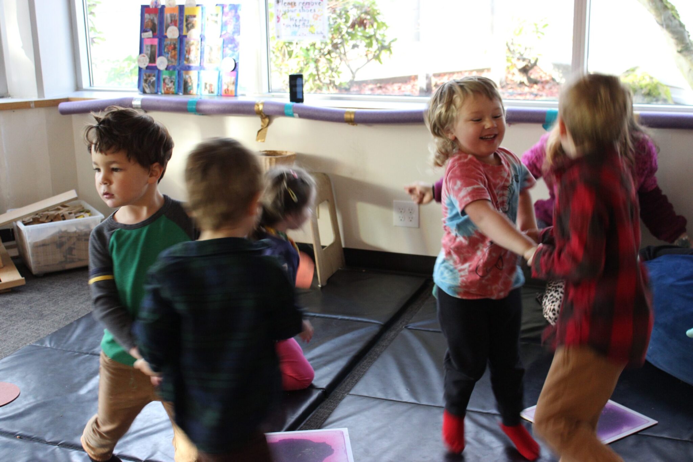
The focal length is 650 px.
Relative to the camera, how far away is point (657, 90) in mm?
2797

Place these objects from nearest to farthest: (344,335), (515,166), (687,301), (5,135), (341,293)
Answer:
(515,166) → (687,301) → (344,335) → (341,293) → (5,135)

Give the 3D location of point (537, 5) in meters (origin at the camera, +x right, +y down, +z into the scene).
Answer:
(0.85, -1.01, 2.88)

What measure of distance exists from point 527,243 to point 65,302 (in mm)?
2293

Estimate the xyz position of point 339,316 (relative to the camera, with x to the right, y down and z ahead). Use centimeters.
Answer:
(-3, 35, 268)

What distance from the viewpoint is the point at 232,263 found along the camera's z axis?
102cm

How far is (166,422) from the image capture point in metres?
1.94

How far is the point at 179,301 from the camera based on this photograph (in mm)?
1027

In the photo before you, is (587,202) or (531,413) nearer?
(587,202)

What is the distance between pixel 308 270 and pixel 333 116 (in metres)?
1.77

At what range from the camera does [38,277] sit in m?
3.26

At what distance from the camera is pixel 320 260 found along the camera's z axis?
9.96 feet

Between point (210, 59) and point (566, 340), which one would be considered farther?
point (210, 59)

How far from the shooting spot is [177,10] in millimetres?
3623

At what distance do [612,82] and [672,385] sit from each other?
1.28 m

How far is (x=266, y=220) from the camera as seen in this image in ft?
5.44

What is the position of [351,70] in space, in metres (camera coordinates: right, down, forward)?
(0.03, -0.83, 3.33)

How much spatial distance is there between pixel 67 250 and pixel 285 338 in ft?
8.50

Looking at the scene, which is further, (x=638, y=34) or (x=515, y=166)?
(x=638, y=34)

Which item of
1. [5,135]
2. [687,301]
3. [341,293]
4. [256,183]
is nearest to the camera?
[256,183]

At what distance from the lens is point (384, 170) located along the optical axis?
3.10 metres

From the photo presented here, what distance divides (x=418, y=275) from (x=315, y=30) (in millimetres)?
1366

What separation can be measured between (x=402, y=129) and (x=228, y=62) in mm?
1124
